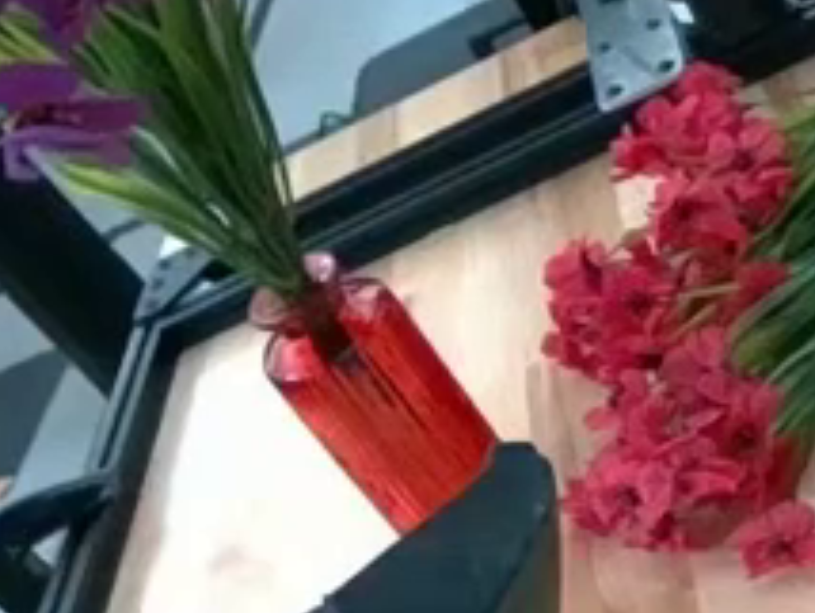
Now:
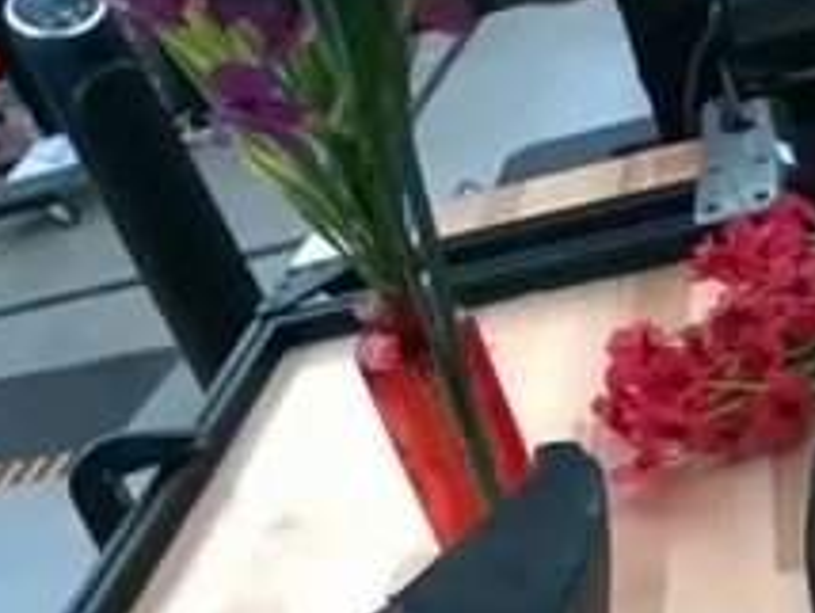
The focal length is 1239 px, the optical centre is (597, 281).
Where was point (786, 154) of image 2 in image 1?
[683, 12]
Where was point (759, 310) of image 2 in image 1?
[707, 197]
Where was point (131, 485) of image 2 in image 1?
[43, 552]
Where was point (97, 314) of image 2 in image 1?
out of view
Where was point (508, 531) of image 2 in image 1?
on the gripper
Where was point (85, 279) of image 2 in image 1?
out of view
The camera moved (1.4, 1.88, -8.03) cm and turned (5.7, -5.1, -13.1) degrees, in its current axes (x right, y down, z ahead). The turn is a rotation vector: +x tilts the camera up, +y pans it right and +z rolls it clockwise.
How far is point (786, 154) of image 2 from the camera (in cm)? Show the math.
Same point in image 1: (683, 12)
Lens distortion: small
With the camera's turn undone = (683, 12) rotated by (-5.7, 5.1, 13.1) degrees = (837, 174)
Disparity in x = 837 − 786 = 51 px
Pixels from centre = 837 − 597 = 240 px
Depth = (focal length × move right − pixels from centre × move ahead) ÷ disparity = (1239 × 1.4 − 240 × (-8.03)) ÷ 51 = (1734.6 − (-1927.2)) ÷ 51 = 3661.8 ÷ 51 = 71.8 cm
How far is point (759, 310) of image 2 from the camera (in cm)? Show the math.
Same point in image 1: (707, 197)
Lens distortion: small
With the camera's turn undone = (707, 197) rotated by (-5.7, 5.1, 13.1) degrees = (821, 359)
Disparity in x = 821 − 759 = 62 px
Pixels from centre = 821 − 597 = 224 px
Depth = (focal length × move right − pixels from centre × move ahead) ÷ disparity = (1239 × 1.4 − 224 × (-8.03)) ÷ 62 = (1734.6 − (-1798.72)) ÷ 62 = 3533.32 ÷ 62 = 57.0 cm
